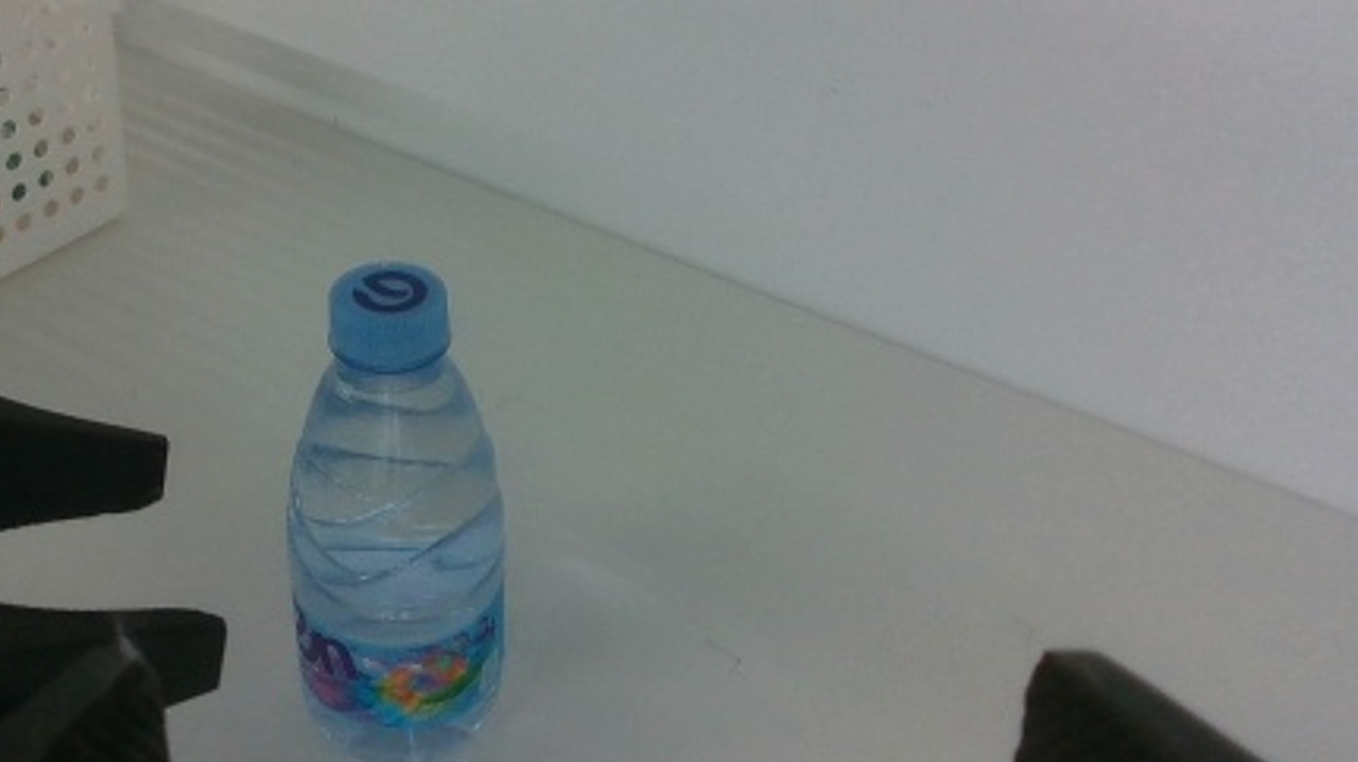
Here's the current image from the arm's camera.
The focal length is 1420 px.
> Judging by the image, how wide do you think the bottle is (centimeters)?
5.9 cm
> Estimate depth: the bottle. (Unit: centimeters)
38.5 cm
